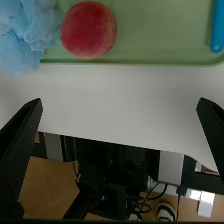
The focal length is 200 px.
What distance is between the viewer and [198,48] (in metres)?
0.27

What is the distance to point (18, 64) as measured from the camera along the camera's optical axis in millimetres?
266

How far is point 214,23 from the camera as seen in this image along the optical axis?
0.24m

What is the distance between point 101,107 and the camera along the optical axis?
349mm

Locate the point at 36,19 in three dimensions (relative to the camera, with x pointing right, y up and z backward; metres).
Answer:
(-0.097, 0.119, -0.256)

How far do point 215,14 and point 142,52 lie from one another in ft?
0.32

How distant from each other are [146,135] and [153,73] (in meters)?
0.10

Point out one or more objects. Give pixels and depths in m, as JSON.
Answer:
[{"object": "pouf", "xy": [0, 34], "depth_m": 0.244}]

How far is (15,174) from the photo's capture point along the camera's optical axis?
8.6 cm

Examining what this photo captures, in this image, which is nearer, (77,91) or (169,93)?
(169,93)

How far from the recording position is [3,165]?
0.245 ft

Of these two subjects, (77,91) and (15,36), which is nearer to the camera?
(15,36)

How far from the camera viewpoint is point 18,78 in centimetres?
38.3

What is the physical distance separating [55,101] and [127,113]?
0.456 ft

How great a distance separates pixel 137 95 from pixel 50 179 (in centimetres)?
141.8

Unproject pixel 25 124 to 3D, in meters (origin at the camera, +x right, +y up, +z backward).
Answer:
(-0.043, -0.006, -0.098)

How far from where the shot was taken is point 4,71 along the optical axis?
271mm

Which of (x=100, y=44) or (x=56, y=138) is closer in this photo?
(x=100, y=44)
